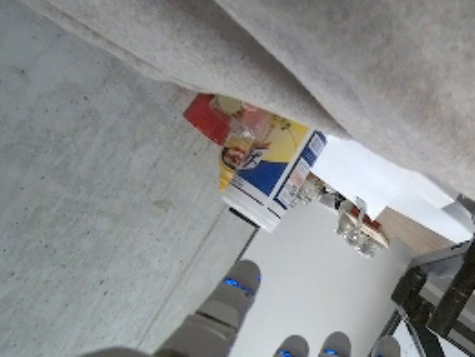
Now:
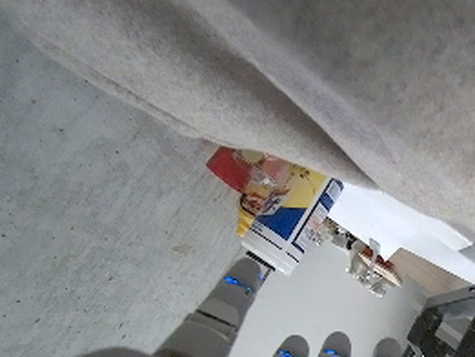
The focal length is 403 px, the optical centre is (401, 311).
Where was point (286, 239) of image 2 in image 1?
[268, 195]
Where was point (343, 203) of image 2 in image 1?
[325, 157]
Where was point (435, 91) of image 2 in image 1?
[381, 22]
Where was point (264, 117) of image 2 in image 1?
[229, 57]
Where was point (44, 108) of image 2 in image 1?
[1, 46]
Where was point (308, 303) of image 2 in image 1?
[297, 264]
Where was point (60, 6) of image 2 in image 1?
out of view
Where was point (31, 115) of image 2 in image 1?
out of view
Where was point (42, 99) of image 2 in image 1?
out of view
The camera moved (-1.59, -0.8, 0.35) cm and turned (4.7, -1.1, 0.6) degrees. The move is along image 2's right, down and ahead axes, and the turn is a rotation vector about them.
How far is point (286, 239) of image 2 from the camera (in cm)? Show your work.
Match in image 1: (268, 195)
Lens distortion: small, but non-square pixels can throw off triangulation
Depth by eye ≈ 71.2 cm
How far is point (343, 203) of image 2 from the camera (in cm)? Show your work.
Match in image 1: (325, 157)
Lens distortion: small, but non-square pixels can throw off triangulation
Depth by eye ≈ 90.3 cm
